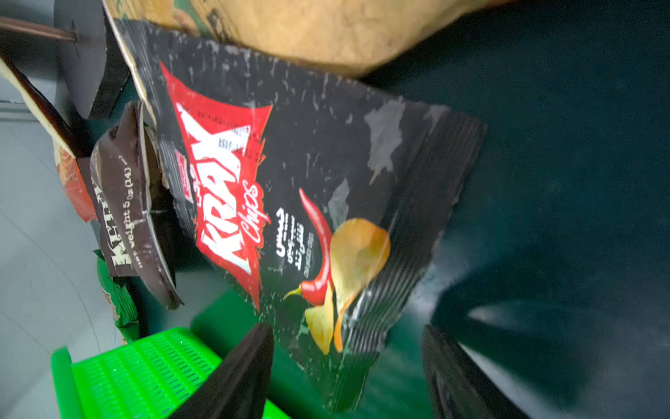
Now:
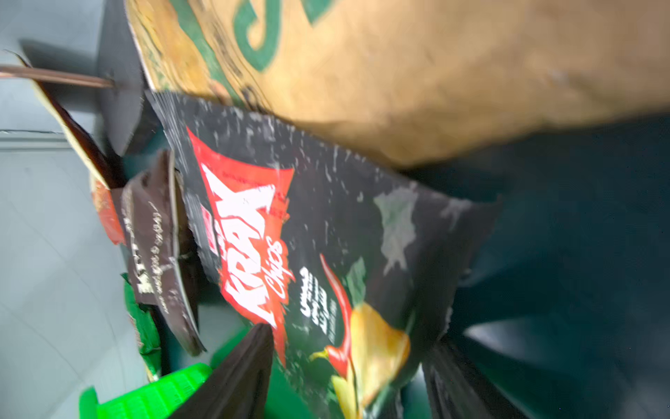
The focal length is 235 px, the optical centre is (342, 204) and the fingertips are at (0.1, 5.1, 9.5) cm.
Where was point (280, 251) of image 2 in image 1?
[256, 195]
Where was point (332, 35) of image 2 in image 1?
out of view
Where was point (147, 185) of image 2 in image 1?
[116, 138]
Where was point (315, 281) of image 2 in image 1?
[291, 220]
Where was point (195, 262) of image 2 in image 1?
[170, 220]
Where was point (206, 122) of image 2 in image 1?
[180, 56]
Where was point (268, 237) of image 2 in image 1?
[244, 181]
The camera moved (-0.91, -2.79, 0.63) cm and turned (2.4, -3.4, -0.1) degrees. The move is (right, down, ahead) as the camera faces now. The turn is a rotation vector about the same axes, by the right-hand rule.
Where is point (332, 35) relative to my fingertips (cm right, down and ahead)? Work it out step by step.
In image 1: out of view, so can't triangulate
Depth by eye ≈ 7.5 cm
Right of the camera ≈ -0.3 cm
Down from the camera ≈ -5.1 cm
Offset = (right, down, depth) - fingertips = (-0.3, -5.1, 7.5) - (0.1, 5.1, 9.5) = (-0.4, -10.2, -2.0) cm
Between the fingers? no
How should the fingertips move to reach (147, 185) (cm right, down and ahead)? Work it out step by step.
In image 1: (116, 138)
Lens distortion: small, but non-square pixels can throw off triangulation
Depth by eye ≈ 20.1 cm
Right of the camera ≈ -16.8 cm
Down from the camera ≈ -1.4 cm
Offset = (right, down, depth) - fingertips = (-16.8, -1.4, 20.1) - (0.1, 5.1, 9.5) = (-16.9, -6.5, 10.6) cm
Between the fingers? no
